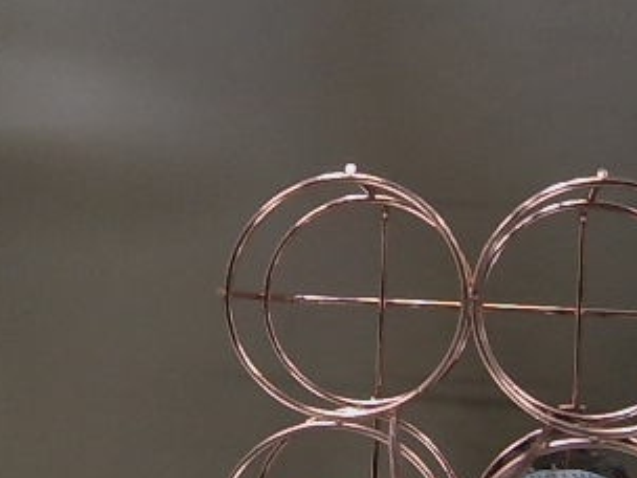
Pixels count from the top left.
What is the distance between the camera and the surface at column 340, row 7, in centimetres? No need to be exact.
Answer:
Roughly 55 centimetres.
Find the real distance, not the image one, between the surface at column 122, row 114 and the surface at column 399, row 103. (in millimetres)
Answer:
About 158 millimetres apart.
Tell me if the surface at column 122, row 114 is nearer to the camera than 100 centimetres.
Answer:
yes
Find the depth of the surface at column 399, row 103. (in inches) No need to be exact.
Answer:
Depth: 21 inches.
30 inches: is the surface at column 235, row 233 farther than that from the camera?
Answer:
no
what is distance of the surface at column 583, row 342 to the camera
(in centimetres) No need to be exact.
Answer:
I'd say 50 centimetres.
